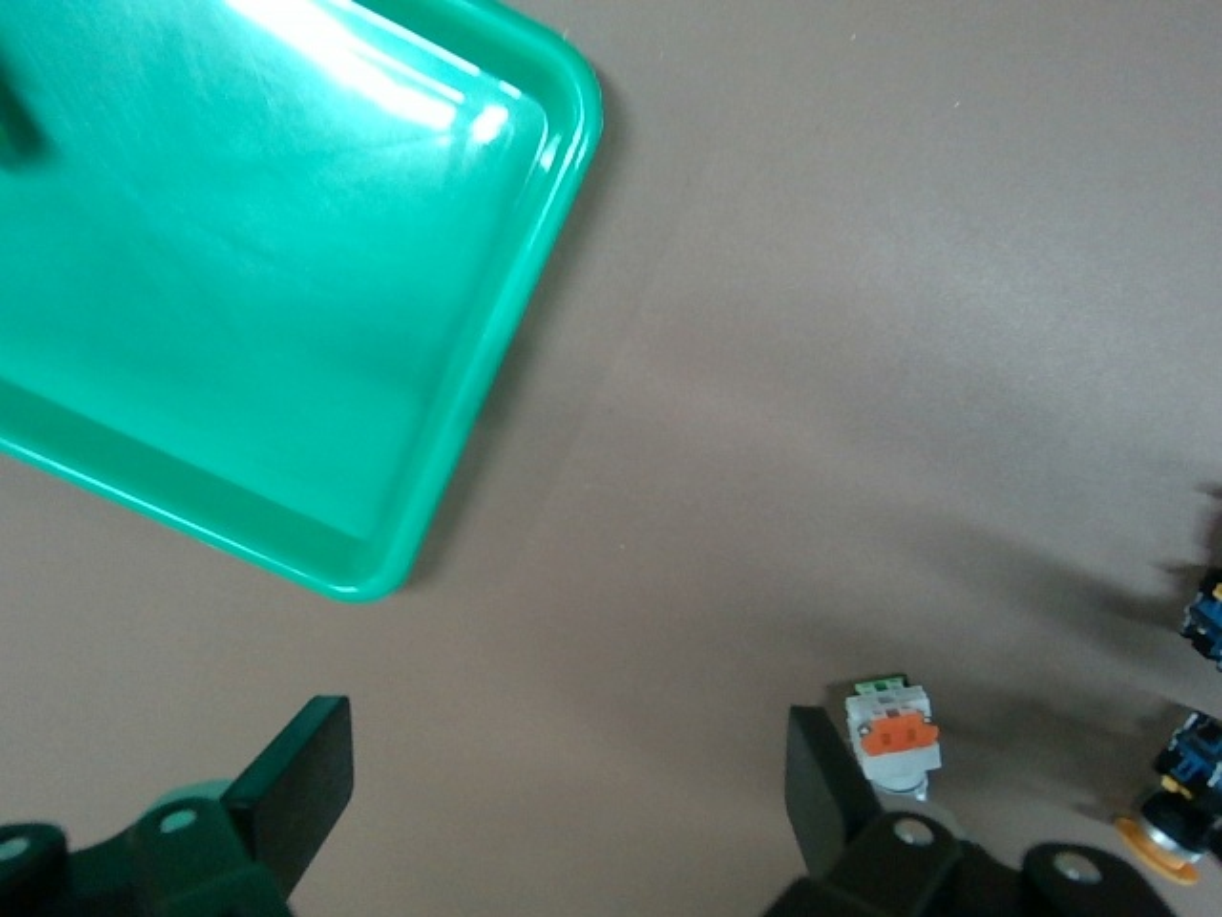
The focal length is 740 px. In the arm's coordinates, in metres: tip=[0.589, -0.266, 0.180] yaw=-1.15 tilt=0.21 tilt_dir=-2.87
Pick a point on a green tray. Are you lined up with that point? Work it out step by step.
Green tray: at (281, 211)
Where the gripper would land: (606, 485)
Offset right in the picture ≈ -0.132 m
Offset up in the picture ≈ 0.123 m
Picture right, in the arm's axes = (cos(yaw), sin(yaw)) = (cos(-1.15), sin(-1.15)) = (0.408, -0.913)
Picture up, in the arm's axes = (-sin(yaw), cos(yaw)) = (0.913, 0.408)
Move = offset right × picture right + offset up × picture up = -0.132 × (0.408, -0.913) + 0.123 × (0.913, 0.408) = (0.058, 0.171) m
New position = tip + move = (0.589, -0.266) + (0.058, 0.171) = (0.647, -0.095) m
Length of the move = √(0.058² + 0.171²) = 0.181 m
Lined up (within 0.02 m)? 0.181 ≥ 0.02, so no
